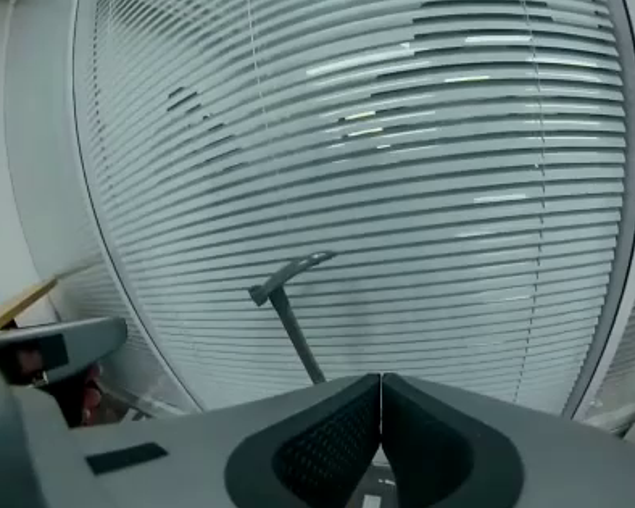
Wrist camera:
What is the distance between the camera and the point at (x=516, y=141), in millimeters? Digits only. 213
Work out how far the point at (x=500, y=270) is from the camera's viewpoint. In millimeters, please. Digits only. 273
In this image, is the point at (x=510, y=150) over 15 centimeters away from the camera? Yes.
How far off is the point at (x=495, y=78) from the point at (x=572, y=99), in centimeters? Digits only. 11.0
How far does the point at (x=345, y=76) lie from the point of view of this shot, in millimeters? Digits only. 263
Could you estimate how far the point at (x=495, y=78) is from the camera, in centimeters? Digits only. 19.8
